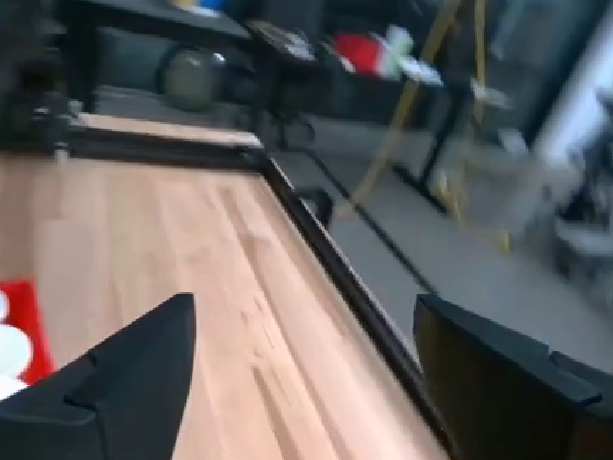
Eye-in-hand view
1. Which has more distance from the camera: the spot at <186, 171> or the spot at <251, 17>?
Options: the spot at <251, 17> | the spot at <186, 171>
the spot at <251, 17>
2. Work out which of the spot at <446, 12> and the spot at <450, 172> is closer to the camera.
Options: the spot at <450, 172> | the spot at <446, 12>
the spot at <446, 12>
3. How far off is the spot at <586, 200> from whoever took this picture?
Options: 1.75m | 6.69m | 3.42m | 0.89m
3.42m
4. Give me the depth of the spot at <349, 188>.
Options: 4.54m | 3.22m
3.22m
